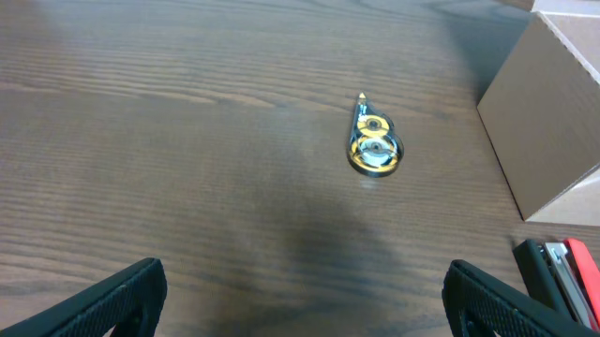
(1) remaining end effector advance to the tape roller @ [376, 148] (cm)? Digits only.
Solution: 16.9
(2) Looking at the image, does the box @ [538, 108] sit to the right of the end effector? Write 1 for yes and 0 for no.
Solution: 1
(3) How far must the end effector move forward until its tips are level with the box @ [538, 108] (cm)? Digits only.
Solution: 15.5
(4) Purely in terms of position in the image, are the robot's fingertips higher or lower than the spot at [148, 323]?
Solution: higher
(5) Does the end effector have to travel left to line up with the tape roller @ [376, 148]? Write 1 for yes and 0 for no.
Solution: 0
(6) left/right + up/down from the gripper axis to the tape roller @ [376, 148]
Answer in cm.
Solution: right by 6.3, down by 2.6
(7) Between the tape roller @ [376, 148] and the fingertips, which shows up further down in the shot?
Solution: the fingertips
